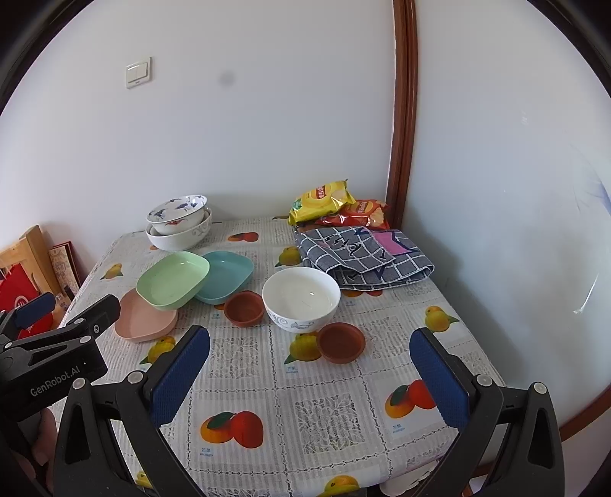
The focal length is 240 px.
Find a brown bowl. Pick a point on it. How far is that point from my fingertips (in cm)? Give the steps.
Where the fingertips would meet: pixel (312, 325), depth ≈ 12.9 cm
Brown bowl: pixel (340, 342), depth ≈ 32.8 cm
Ahead = object depth − fingertip depth = 32.8 − 12.9 = 19.9 cm
Right of the fingertips ≈ 4.3 cm
Down from the fingertips ≈ 8.3 cm
Distance = √(ahead² + right² + down²) = √(19.9² + 4.3² + 8.3²) = 22.0 cm
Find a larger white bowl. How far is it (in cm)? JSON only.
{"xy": [176, 242], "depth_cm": 50.6}
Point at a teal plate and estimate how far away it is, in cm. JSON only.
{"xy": [230, 273], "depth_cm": 47.2}
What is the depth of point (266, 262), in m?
0.519
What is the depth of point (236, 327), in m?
0.371
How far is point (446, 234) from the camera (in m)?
0.563
